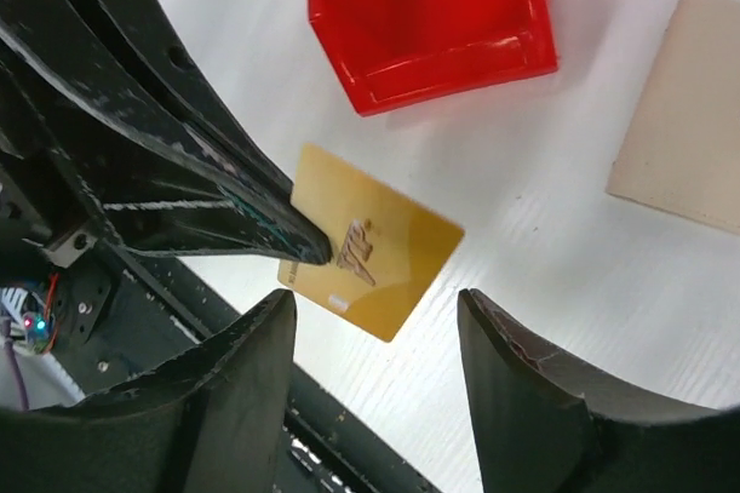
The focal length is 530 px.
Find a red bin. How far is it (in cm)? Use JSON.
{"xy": [430, 19], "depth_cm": 33.4}
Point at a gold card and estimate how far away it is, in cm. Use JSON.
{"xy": [395, 240], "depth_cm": 16.5}
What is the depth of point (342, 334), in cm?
34.8
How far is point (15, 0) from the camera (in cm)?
13.6
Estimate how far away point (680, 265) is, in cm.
26.2
